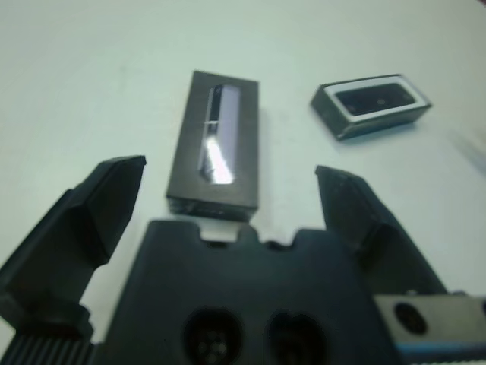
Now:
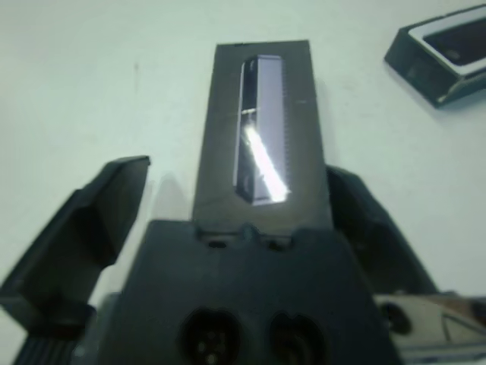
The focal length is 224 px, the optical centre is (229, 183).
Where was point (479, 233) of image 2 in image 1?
hidden
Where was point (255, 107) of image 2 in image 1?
[217, 120]
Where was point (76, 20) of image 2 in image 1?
[66, 17]
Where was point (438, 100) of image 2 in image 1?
[338, 136]
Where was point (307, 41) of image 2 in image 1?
[258, 82]
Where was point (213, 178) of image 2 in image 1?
[182, 164]
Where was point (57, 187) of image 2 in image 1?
[39, 159]
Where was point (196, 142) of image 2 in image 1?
[168, 139]
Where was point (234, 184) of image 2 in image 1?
[199, 169]
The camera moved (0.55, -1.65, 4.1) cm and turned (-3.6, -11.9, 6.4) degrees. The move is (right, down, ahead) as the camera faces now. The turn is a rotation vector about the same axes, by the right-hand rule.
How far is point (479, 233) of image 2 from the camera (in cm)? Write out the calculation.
Same point in image 1: hidden, so can't triangulate
Estimated depth ~ 10.1 cm
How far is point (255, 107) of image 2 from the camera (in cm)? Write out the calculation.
Same point in image 1: (217, 120)
Lens distortion: small
Corrected for the turn = (217, 120) rotated by (3.6, 11.9, -6.4) degrees = (256, 103)
Shift in y = 103 - 107 = -4 px, too small to triangulate
Estimated depth ~ 11.1 cm
